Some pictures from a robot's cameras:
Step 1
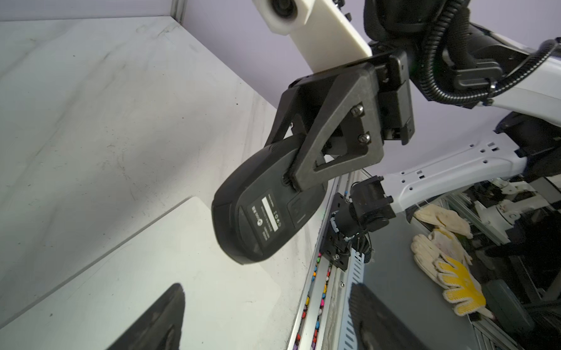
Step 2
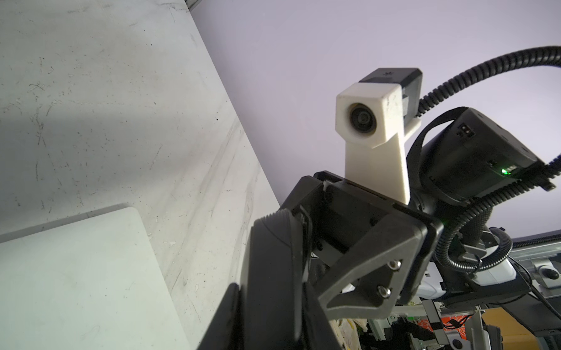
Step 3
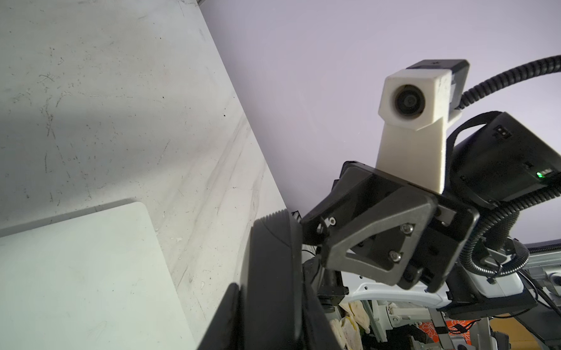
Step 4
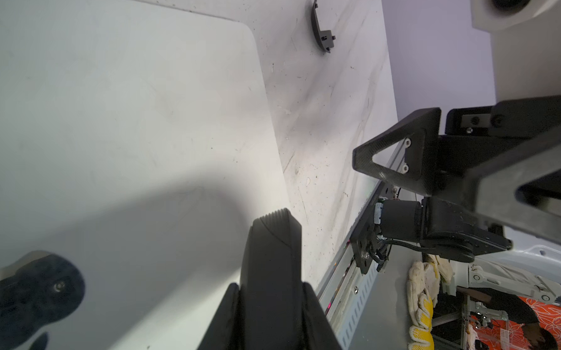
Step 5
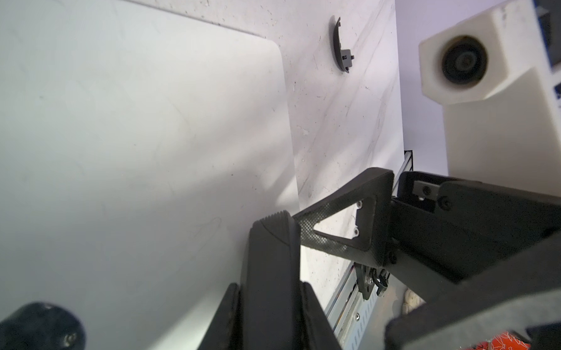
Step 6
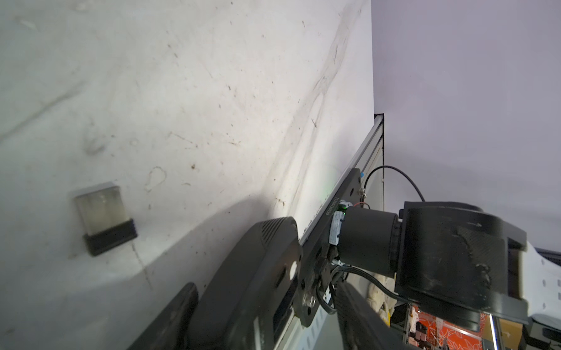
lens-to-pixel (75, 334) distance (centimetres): 6.8
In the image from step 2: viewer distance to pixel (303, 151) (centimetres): 69.3
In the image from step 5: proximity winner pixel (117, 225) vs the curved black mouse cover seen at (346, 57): pixel (117, 225)
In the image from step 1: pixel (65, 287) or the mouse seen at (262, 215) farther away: pixel (65, 287)
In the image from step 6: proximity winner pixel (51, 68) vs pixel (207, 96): pixel (51, 68)
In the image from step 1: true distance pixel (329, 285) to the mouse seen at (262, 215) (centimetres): 37.4
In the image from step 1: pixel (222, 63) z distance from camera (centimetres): 67.9
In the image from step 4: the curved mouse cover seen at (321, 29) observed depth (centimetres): 26.3
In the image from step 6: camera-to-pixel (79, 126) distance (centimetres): 6.5
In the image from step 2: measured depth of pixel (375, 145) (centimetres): 13.5
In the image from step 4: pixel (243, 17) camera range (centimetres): 17.0
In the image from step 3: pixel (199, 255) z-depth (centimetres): 32.4
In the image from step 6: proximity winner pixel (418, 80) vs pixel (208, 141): pixel (208, 141)
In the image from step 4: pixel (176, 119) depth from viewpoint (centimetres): 11.6
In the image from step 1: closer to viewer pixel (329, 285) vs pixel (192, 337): pixel (192, 337)
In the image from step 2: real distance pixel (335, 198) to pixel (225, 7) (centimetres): 70.6
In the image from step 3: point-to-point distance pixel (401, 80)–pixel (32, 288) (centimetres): 30.8
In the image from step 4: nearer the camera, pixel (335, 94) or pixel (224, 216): pixel (224, 216)
